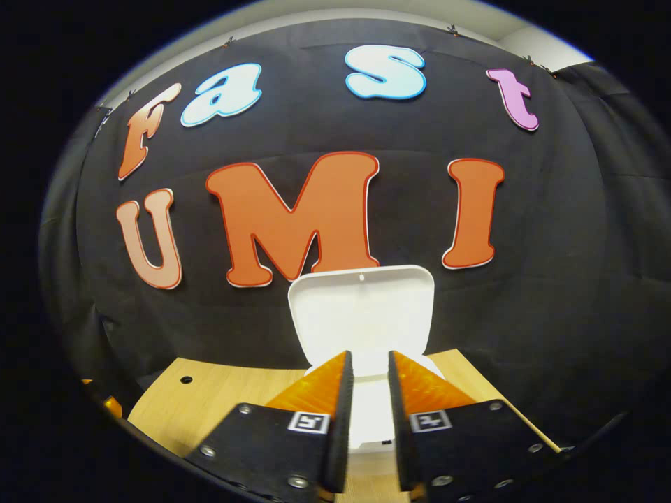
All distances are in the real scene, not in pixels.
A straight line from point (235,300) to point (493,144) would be 82.2 cm long.
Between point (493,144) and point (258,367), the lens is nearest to point (493,144).
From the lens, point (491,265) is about 51.2 cm away.
